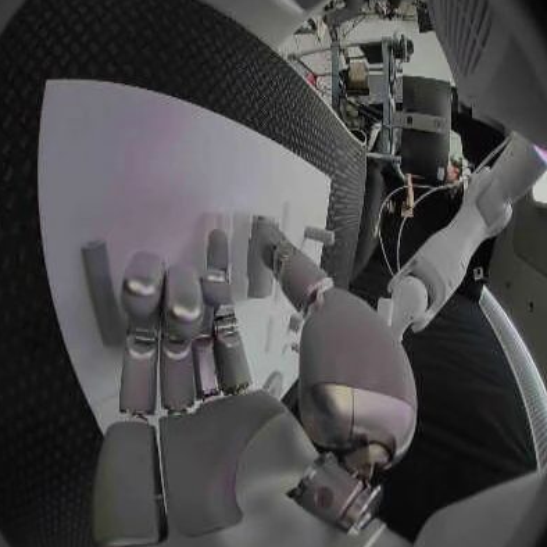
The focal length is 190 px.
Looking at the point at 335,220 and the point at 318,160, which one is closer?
the point at 318,160

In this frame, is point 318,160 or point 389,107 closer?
point 318,160

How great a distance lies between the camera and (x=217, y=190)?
0.458 ft

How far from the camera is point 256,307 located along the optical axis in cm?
21.9

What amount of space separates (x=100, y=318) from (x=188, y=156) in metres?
0.106

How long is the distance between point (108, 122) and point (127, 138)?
0.014 meters

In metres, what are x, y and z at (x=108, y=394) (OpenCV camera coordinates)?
(-0.123, 0.074, 0.093)

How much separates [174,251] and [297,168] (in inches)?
6.97

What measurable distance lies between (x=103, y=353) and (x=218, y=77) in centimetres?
18.8

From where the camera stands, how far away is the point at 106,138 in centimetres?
6.7

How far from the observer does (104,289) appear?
83mm

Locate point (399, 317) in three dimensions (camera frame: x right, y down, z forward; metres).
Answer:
(0.259, 0.068, 0.334)

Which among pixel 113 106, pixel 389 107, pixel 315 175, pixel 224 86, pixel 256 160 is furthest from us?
pixel 389 107

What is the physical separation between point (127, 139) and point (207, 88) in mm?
70

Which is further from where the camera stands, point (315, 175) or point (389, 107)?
point (389, 107)

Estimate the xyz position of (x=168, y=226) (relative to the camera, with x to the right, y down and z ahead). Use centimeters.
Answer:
(-7.1, -2.6, 11.3)

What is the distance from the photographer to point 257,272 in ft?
0.538

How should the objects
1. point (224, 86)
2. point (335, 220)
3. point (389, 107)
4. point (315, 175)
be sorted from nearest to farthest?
point (224, 86) < point (315, 175) < point (335, 220) < point (389, 107)

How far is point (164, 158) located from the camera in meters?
0.100

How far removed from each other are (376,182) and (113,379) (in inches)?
60.36

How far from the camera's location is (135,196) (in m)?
0.090

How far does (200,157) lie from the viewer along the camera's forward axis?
0.397 ft

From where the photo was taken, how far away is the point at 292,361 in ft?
1.218
